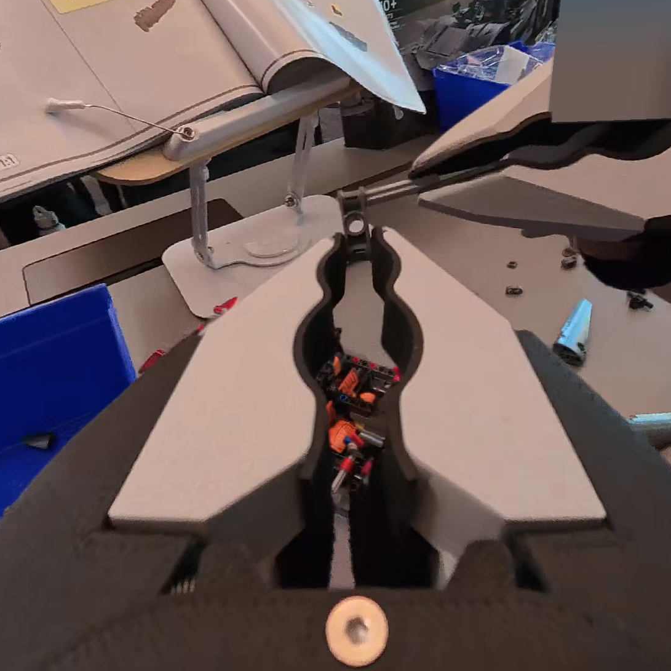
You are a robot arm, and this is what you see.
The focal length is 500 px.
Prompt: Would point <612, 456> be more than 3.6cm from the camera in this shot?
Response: yes

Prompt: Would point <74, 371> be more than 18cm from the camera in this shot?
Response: yes

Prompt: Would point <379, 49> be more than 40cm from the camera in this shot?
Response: yes

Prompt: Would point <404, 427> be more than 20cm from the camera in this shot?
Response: no

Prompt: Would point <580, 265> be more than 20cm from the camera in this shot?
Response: yes

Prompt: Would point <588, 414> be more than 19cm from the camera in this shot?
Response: no

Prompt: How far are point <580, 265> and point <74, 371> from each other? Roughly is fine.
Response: 47cm

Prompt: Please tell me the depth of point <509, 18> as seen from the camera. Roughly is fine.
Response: 74cm

